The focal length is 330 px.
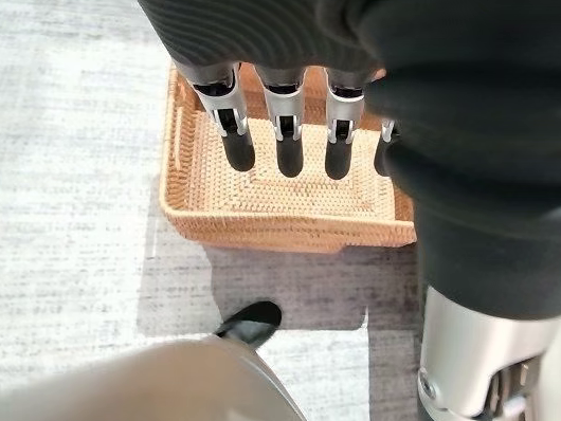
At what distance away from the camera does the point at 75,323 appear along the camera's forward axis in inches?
21.18

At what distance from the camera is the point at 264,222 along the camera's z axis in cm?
41.9

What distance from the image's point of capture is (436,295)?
0.062 metres

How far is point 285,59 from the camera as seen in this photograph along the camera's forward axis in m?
0.093

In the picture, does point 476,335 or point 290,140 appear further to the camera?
point 290,140

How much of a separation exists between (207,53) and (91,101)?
2.263 ft

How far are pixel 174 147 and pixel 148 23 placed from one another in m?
0.468

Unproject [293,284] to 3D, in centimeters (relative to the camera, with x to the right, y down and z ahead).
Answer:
(2.5, 13.7, 59.3)

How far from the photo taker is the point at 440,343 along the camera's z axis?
6.5cm

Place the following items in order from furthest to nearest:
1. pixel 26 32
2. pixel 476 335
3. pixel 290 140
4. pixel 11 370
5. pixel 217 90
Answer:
pixel 26 32 → pixel 11 370 → pixel 290 140 → pixel 217 90 → pixel 476 335

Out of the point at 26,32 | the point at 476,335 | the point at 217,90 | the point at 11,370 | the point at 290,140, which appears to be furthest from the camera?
the point at 26,32

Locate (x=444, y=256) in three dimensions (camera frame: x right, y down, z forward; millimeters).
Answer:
(31, 9, 58)

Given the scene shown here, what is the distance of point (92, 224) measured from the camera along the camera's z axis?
1.950 ft

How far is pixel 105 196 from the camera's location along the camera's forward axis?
2.016ft

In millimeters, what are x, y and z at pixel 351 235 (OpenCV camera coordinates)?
(105, 37, 467)

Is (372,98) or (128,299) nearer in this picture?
(372,98)

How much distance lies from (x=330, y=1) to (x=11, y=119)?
77.6cm

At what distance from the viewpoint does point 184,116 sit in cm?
50.4

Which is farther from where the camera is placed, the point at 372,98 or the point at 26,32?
the point at 26,32

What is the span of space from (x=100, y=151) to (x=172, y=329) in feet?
1.158

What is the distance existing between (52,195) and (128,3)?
451mm

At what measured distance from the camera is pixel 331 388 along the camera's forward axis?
53.6 cm

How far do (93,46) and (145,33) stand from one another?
0.104 m
